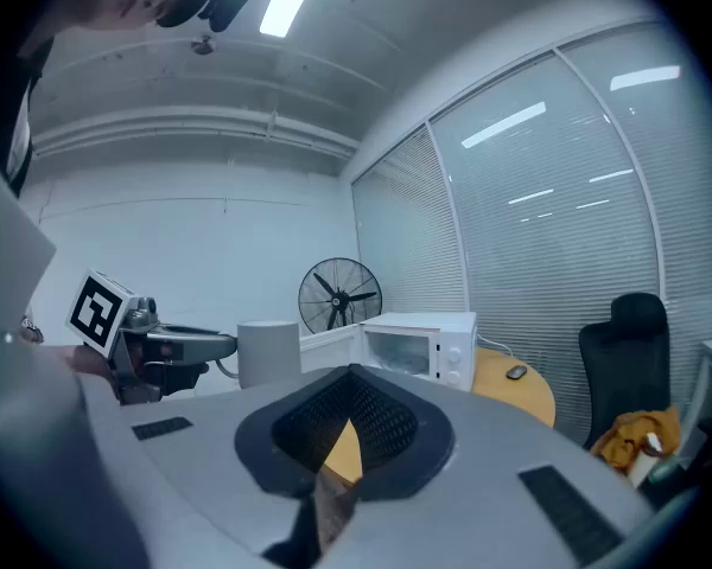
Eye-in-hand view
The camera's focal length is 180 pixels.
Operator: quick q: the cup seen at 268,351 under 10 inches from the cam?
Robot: yep
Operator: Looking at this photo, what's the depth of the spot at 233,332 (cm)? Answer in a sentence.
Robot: The depth of the spot at 233,332 is 139.2 centimetres.
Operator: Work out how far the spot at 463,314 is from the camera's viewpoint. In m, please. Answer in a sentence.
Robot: The spot at 463,314 has a depth from the camera of 0.701 metres.
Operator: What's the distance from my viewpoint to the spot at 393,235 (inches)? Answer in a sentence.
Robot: The depth of the spot at 393,235 is 59.7 inches.
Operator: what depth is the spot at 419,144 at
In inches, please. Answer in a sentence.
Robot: The spot at 419,144 sits 45.9 inches from the camera.
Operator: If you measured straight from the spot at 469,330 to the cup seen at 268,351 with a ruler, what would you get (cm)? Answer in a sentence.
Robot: The distance separating the spot at 469,330 and the cup seen at 268,351 is roughly 53.6 centimetres.
